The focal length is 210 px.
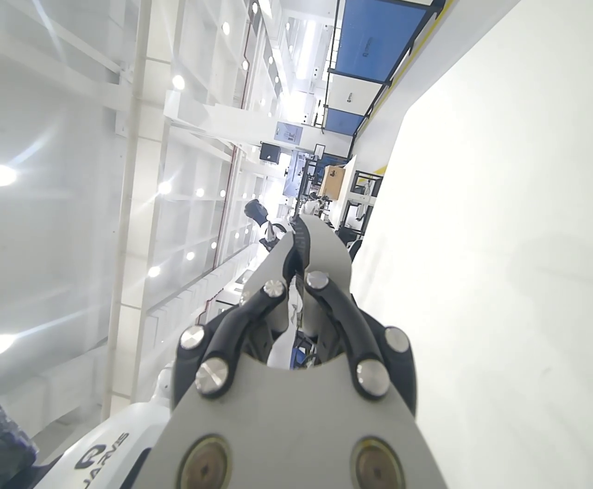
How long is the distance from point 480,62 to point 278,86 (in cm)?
620.5

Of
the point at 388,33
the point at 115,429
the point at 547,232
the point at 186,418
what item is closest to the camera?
the point at 186,418

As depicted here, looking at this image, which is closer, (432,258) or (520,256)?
(520,256)

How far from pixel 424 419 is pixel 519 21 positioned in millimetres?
509

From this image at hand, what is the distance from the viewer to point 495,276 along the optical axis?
0.212 meters

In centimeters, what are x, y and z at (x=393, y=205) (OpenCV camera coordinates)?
(21.5, -6.3, 52.8)

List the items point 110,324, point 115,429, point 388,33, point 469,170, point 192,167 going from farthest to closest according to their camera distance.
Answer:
point 192,167 > point 110,324 > point 388,33 > point 115,429 > point 469,170

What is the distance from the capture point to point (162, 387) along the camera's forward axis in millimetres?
494

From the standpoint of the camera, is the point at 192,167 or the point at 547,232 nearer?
the point at 547,232

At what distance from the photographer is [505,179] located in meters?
0.224

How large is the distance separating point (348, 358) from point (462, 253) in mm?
272

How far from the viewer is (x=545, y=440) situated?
140 millimetres

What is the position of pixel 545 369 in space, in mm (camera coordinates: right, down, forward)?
(176, 103, 152)

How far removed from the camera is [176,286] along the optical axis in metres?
4.267

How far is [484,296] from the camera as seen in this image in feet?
0.717

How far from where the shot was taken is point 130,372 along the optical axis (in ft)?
10.576

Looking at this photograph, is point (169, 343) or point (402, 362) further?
point (169, 343)

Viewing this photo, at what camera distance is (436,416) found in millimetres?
241

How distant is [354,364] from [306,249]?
5.7 cm

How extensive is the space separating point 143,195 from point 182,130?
4.354 ft

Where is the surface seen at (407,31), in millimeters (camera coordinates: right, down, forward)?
(1165, -2349, 2442)

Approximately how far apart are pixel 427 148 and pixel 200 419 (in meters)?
0.510

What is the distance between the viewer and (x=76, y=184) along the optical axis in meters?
2.352
